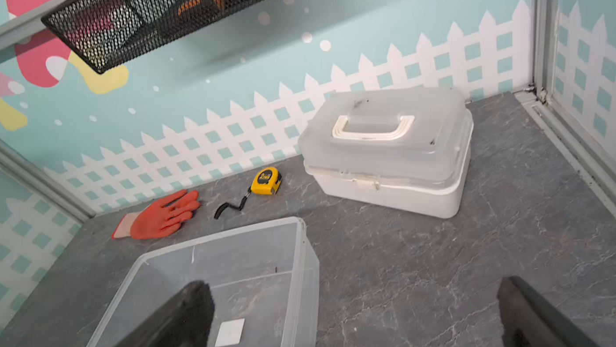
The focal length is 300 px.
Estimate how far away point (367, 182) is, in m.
0.463
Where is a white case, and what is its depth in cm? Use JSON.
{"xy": [389, 153], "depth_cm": 41.7}
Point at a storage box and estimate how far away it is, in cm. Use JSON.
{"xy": [302, 244], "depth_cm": 39.8}
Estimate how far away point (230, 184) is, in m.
0.702
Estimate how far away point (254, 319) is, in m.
0.437
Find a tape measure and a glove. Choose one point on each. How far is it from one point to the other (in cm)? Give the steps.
Tape measure: at (267, 181), depth ≈ 62.3 cm
Glove: at (164, 214), depth ≈ 67.6 cm
Gap across the image ≈ 26.2 cm
Depth gap = 67.6 − 62.3 = 5.3 cm
Total distance = √(gap across the image² + depth gap²) = √(26.2² + 5.3²) = 26.7 cm
